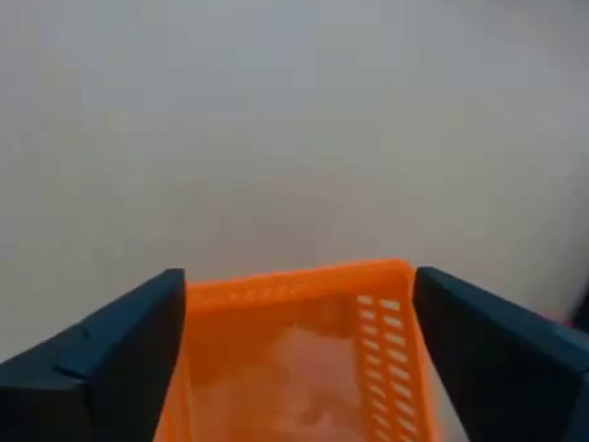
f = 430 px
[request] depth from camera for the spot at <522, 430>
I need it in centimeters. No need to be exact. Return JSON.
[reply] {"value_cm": 7}
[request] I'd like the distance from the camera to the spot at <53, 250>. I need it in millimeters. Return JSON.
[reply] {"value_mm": 218}
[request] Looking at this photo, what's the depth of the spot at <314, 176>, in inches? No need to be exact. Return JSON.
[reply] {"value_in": 9}
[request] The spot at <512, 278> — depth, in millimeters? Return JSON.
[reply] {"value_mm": 239}
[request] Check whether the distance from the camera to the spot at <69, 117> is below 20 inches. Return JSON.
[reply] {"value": true}
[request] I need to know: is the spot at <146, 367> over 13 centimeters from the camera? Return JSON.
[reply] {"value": false}
